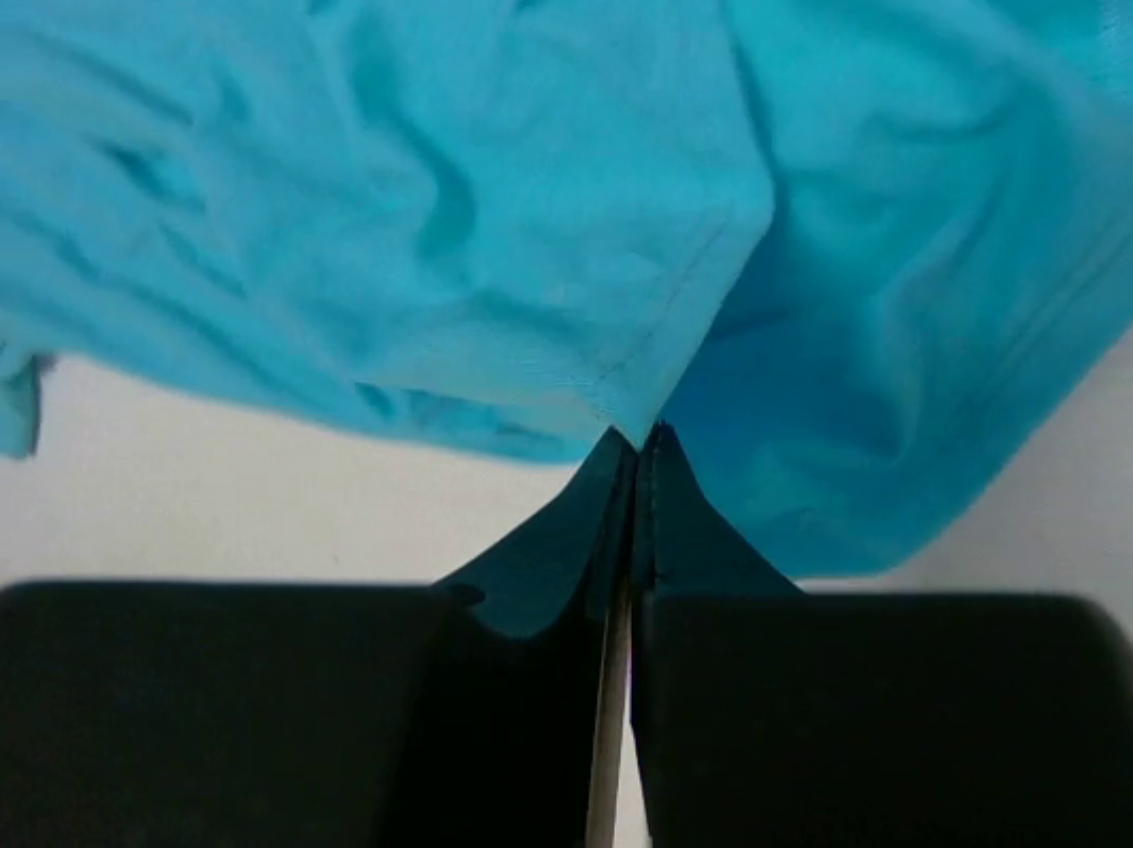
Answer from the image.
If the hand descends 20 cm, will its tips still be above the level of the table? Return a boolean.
false
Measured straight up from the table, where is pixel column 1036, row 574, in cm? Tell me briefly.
It's 0.0 cm up.
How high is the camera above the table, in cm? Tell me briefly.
The camera is at 19.9 cm.
